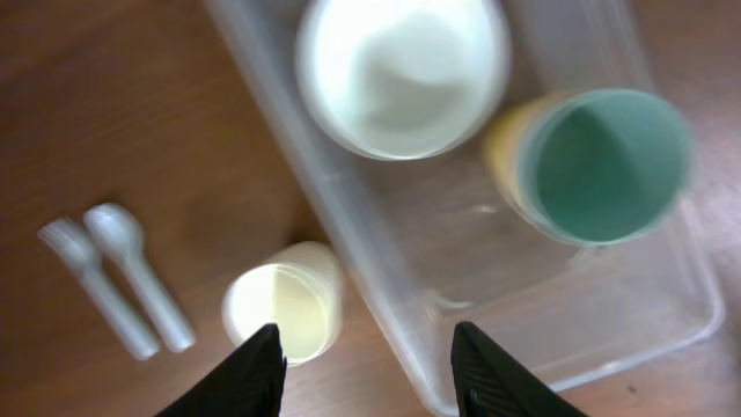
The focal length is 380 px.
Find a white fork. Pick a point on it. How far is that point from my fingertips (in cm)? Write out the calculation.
Where the fingertips would meet: pixel (368, 342), depth ≈ 9.5 cm
White fork: pixel (63, 235), depth ≈ 36.6 cm
Ahead = object depth − fingertip depth = 36.6 − 9.5 = 27.1 cm
Right of the fingertips ≈ -30.3 cm
Down from the fingertips ≈ -0.8 cm
Total distance = √(ahead² + right² + down²) = √(27.1² + (-30.3)² + (-0.8)²) = 40.7 cm
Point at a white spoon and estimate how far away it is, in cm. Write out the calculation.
Location: (114, 227)
Edge pixels: (98, 205), (191, 344)
Size in pixels = √((191 − 98)² + (344 − 205)²) = 167 px
Actual size ≈ 16.1 cm
Depth = focal length × actual size / size in pixels = 380 × 16.1 / 167 = 36.6 cm
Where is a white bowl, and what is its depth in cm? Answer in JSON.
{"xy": [402, 59], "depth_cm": 27.5}
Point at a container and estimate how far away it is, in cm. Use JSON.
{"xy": [587, 311], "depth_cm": 32.9}
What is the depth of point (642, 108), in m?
0.19
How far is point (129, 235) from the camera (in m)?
0.35
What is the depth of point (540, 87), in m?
0.29
